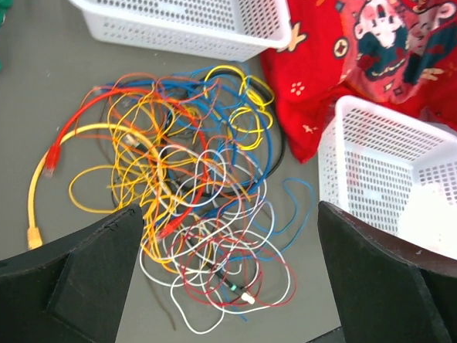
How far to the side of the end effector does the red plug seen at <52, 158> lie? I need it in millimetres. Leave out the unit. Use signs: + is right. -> -223
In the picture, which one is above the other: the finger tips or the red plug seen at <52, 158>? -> the red plug seen at <52, 158>
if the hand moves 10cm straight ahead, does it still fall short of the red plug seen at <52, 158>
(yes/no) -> yes
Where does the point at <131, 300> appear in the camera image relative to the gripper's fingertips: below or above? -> below
